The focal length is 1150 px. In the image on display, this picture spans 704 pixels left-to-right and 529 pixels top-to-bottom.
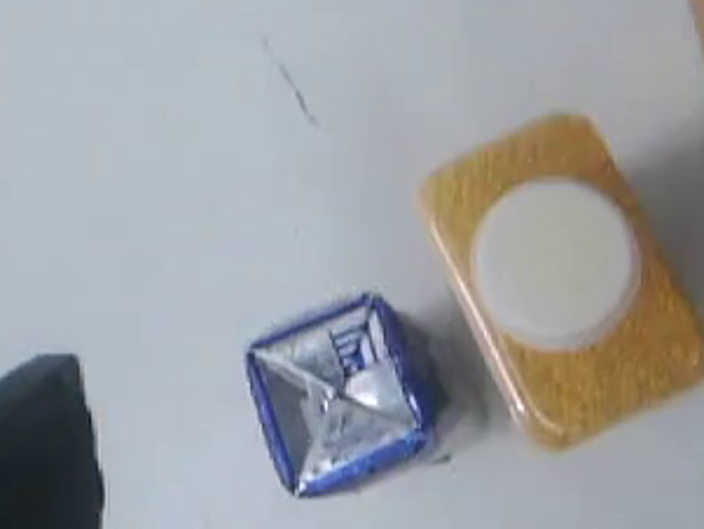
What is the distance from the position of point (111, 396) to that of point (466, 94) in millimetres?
174

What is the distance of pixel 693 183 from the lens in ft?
1.376

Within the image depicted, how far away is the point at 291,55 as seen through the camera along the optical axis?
1.513 feet

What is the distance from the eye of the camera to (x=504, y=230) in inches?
10.75

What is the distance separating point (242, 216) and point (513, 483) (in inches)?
5.63

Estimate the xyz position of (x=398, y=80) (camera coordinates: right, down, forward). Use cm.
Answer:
(1.8, -7.2, 45.0)

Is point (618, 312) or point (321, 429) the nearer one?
point (618, 312)

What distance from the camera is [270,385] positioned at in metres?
0.337

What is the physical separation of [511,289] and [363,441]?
0.253ft

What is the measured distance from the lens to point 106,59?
1.565 feet

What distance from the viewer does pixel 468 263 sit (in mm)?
290

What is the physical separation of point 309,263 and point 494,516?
0.114 m

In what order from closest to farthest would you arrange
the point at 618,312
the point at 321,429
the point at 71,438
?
1. the point at 71,438
2. the point at 618,312
3. the point at 321,429

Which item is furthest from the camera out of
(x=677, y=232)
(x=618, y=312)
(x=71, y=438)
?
(x=677, y=232)

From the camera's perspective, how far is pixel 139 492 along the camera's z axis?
0.442m

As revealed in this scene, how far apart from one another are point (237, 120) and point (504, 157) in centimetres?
18.7

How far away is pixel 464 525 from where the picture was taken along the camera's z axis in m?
0.417

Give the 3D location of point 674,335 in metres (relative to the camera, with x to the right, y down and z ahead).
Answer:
(0.081, 0.018, 0.288)

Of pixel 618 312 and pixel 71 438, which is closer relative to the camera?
pixel 71 438

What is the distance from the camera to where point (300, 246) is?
1.465ft

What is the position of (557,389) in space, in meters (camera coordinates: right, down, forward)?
(0.051, 0.031, 0.286)

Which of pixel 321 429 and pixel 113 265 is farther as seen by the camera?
pixel 113 265

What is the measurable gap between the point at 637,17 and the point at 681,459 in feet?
0.548
